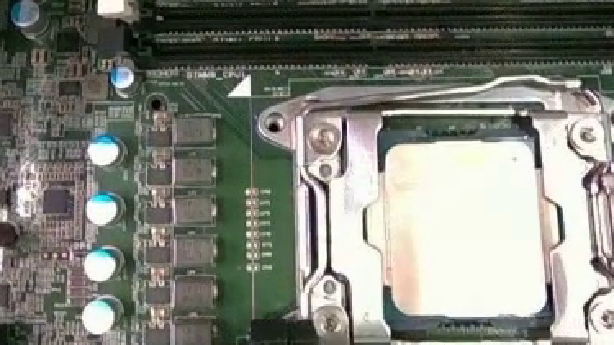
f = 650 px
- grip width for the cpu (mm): 40
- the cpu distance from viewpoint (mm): 163
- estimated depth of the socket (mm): 165
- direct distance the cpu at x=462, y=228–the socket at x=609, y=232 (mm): 39
